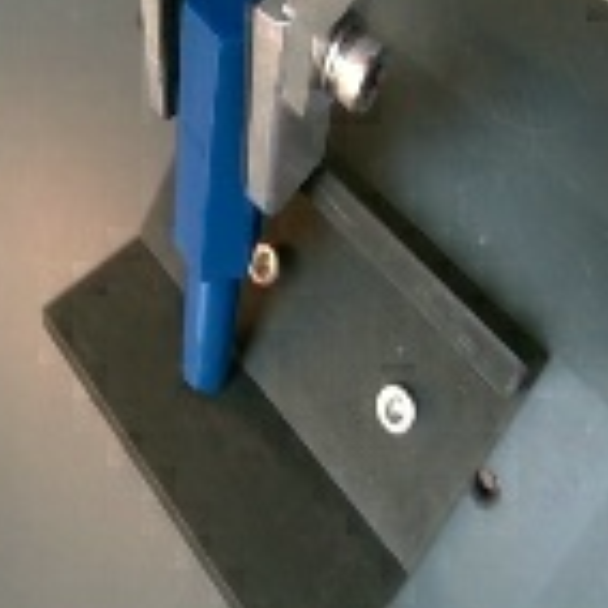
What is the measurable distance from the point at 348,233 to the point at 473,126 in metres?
0.06

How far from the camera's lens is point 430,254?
0.570ft

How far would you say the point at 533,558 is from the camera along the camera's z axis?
0.607 ft

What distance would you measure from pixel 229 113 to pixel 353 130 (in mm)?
77

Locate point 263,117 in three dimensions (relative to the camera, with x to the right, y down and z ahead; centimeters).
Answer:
(-0.8, -2.6, 12.1)

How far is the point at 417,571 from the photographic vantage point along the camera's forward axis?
197mm

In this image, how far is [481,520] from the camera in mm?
190

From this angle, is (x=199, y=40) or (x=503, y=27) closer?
(x=199, y=40)

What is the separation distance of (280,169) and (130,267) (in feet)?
0.36

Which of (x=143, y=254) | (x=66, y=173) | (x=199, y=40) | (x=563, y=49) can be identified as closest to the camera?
(x=199, y=40)

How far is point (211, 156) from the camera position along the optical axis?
0.14m

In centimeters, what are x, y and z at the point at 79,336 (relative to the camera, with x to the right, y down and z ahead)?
(-7.1, 0.8, 20.5)

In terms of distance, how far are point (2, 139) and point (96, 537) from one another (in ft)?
0.43

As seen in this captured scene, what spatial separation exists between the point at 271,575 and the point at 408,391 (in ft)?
0.17

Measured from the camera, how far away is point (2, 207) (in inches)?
10.59

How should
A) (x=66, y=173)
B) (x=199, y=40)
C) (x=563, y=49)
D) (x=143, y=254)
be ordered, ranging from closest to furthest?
(x=199, y=40)
(x=563, y=49)
(x=143, y=254)
(x=66, y=173)

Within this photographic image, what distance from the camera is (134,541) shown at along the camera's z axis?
23.8 centimetres

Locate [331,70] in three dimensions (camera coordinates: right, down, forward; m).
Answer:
(0.004, -0.029, 0.111)

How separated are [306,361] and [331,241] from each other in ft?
0.09

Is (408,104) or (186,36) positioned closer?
(186,36)

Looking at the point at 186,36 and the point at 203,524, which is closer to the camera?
the point at 186,36

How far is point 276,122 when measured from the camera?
12.0 centimetres

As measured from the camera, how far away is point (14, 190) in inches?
10.46
